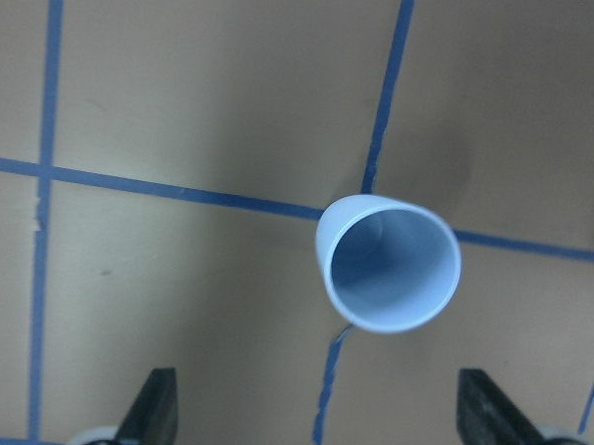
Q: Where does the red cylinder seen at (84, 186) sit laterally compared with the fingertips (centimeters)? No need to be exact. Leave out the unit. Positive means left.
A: not in the image
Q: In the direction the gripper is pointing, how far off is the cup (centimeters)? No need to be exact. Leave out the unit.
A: 21
